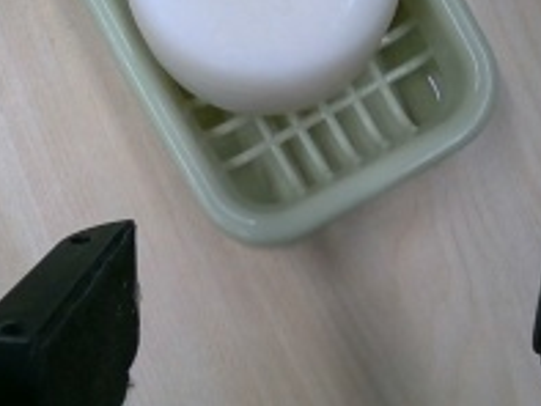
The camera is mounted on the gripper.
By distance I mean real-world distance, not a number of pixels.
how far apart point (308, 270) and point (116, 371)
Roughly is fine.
10 cm
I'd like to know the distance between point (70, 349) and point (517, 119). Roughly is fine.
16 cm
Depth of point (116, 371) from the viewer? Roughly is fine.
9 cm
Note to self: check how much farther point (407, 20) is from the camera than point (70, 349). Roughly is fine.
10 cm
